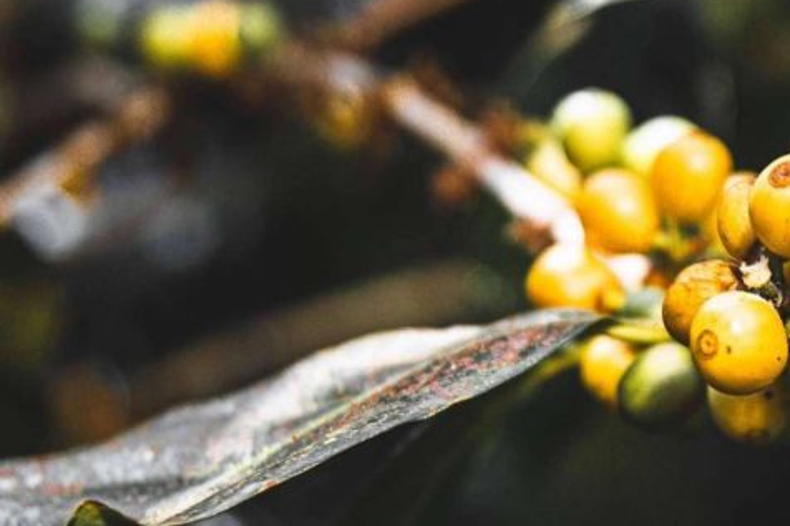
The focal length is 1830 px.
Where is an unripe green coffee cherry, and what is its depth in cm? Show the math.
Location: (661, 387)
Opposite edges: (629, 418), (689, 352)
Apparent size = √((689 − 629)² + (418 − 352)²) = 89 px
Actual size ≈ 1.3 cm
Distance = focal length × actual size ÷ apparent size = 1830 × 1.3 ÷ 89 = 26.7 cm
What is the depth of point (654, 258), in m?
0.294
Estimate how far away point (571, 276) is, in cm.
28.0
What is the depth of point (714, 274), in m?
0.250
